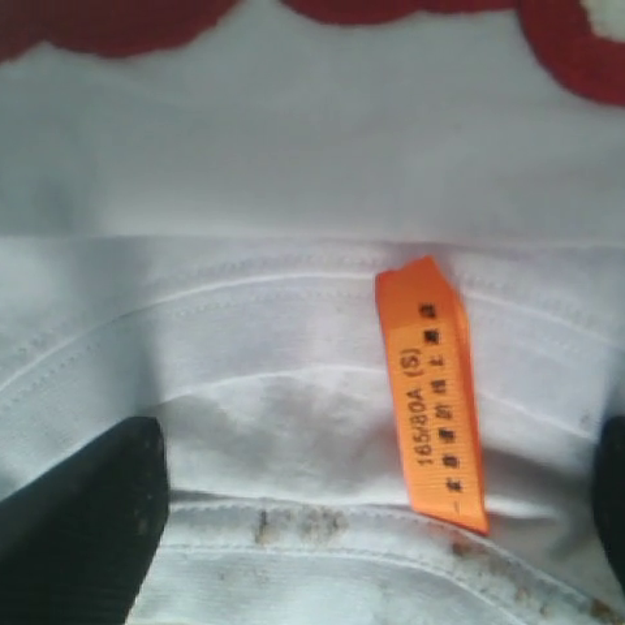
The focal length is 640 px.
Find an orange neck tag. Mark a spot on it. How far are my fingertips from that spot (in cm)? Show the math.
Where the fingertips would meet: at (378, 457), depth ~ 12.0 cm
Orange neck tag: at (432, 391), depth ~ 10.6 cm
Ahead = object depth - fingertip depth = 10.6 - 12.0 = -1.4 cm
Right of the fingertips ~ 0.9 cm
Down from the fingertips ~ -1.5 cm
Distance = sqrt(ahead**2 + right**2 + down**2) = sqrt((-1.4)**2 + 0.9**2 + (-1.5)**2) = 2.2 cm
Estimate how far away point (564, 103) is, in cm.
10.5
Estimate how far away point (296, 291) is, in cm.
11.5
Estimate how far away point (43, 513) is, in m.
0.082
